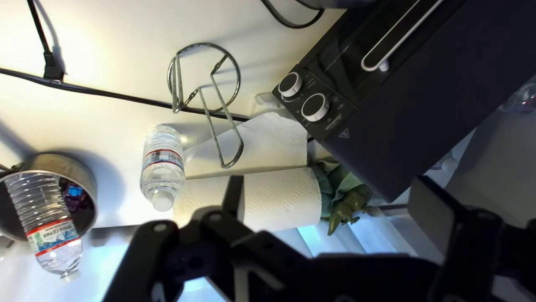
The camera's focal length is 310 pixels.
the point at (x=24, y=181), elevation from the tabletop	63 mm
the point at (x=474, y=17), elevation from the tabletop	194 mm
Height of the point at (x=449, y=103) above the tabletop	193 mm
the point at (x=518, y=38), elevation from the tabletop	193 mm
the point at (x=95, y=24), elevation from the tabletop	0 mm
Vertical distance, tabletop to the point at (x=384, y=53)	172 mm
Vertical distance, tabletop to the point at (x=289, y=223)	114 mm
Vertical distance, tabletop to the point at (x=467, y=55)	195 mm
